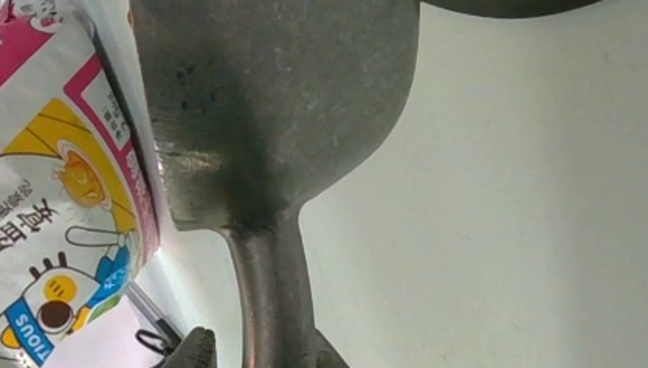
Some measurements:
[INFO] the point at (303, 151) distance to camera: 100 mm.
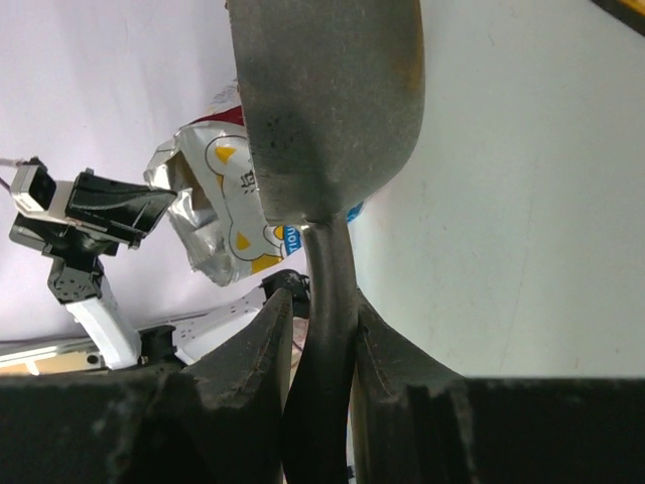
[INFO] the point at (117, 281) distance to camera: 1047 mm.
